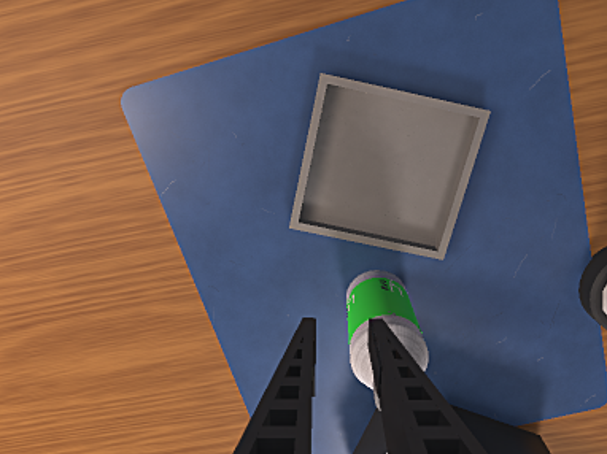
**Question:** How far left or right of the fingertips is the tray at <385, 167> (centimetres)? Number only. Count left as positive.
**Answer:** -4.9

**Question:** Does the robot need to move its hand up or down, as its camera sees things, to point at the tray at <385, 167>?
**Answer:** up

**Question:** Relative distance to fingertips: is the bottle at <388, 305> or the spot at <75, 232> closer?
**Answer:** bottle at <388, 305>

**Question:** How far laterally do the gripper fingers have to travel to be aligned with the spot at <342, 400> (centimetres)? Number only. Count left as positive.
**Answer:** -1.4

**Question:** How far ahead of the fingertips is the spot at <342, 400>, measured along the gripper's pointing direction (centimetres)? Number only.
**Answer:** 21.5

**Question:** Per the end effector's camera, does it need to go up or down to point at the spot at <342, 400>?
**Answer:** down

